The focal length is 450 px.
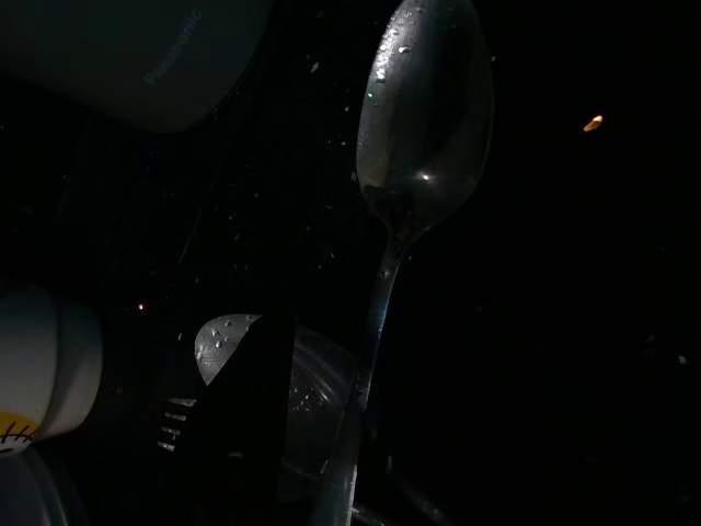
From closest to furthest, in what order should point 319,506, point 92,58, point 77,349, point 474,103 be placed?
point 319,506, point 474,103, point 92,58, point 77,349

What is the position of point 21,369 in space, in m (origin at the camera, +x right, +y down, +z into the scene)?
(-0.143, 0.046, 0.190)

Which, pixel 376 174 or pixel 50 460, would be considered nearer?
pixel 376 174

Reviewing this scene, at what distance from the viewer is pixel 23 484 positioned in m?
0.206

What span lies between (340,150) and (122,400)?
154mm

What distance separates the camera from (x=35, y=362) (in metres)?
0.196

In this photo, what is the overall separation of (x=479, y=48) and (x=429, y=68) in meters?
0.012

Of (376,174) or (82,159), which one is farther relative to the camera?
(82,159)

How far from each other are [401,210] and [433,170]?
0.46 inches

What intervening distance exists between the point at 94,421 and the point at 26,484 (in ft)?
0.125

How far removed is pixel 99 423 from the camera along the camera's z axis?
212mm

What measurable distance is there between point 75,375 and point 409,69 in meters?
0.205

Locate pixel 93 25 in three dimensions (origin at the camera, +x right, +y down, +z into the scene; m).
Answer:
(-0.086, -0.078, 0.145)

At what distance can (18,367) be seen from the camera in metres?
0.190

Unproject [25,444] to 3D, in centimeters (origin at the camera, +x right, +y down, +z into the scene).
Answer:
(-14.9, 8.3, 20.1)

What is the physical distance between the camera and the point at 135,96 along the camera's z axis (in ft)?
0.579

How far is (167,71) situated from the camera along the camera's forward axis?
171mm

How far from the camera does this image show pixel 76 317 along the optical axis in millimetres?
217

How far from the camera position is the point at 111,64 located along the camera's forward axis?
15.9cm

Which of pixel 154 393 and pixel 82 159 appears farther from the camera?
pixel 82 159

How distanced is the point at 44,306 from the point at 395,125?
0.193 m

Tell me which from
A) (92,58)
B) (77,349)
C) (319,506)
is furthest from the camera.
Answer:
(77,349)

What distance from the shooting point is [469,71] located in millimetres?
98
